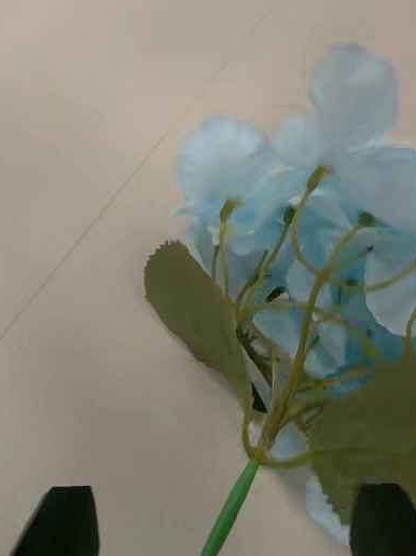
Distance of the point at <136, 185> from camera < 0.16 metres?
No.
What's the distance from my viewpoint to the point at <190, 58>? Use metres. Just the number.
0.330
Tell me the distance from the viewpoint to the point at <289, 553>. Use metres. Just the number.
0.186
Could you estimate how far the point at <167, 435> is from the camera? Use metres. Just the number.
0.230
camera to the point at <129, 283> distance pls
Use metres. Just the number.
0.277
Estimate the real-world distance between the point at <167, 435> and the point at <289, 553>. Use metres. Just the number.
0.082
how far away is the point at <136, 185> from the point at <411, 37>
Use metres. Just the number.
0.197
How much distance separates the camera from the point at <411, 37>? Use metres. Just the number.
0.254
